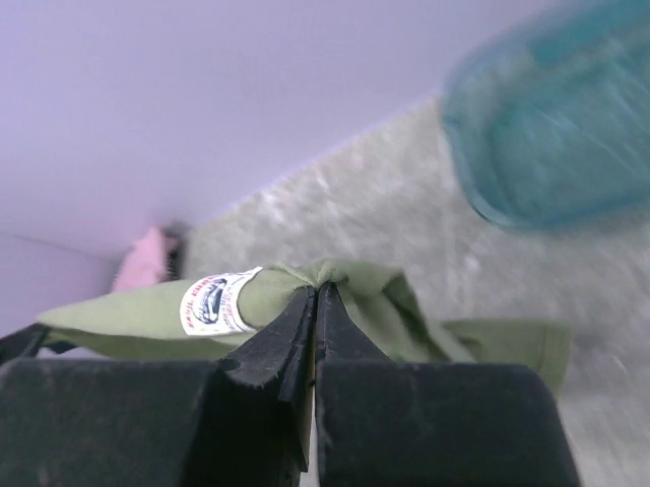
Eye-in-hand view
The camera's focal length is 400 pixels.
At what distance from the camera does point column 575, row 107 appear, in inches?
19.4
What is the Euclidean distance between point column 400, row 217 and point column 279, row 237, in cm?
23.1
